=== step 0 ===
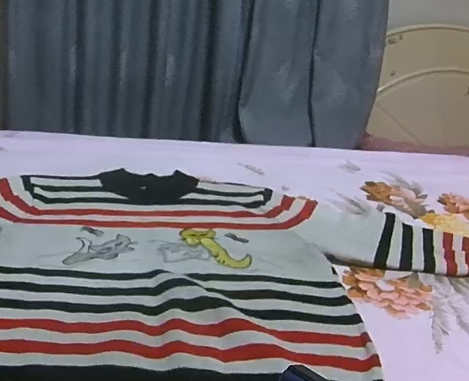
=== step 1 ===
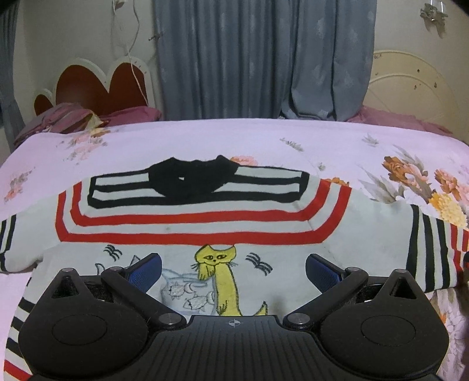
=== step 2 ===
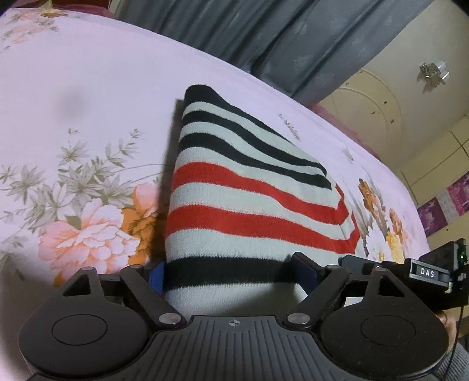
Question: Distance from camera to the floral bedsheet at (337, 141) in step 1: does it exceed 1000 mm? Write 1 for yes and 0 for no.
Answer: 0

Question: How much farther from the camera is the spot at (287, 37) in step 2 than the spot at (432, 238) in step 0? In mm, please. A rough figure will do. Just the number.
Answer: 261

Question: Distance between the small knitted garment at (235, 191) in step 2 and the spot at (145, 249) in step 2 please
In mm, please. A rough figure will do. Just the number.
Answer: 76

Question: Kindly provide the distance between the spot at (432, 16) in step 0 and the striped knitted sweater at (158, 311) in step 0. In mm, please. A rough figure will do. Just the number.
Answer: 2119

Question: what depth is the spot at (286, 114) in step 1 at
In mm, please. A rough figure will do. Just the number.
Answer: 1415

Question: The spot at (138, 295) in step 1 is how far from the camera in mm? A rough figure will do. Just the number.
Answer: 73

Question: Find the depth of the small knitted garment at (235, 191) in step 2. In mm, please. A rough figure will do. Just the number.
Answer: 159

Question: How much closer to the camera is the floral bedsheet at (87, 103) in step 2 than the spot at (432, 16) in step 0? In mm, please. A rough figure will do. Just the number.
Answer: 1971

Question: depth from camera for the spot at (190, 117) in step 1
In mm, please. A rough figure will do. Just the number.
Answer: 1481

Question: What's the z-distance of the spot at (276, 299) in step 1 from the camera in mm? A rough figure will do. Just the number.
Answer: 194

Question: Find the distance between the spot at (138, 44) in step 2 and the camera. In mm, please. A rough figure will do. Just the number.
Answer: 268

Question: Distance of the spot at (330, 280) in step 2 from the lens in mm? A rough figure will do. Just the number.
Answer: 84

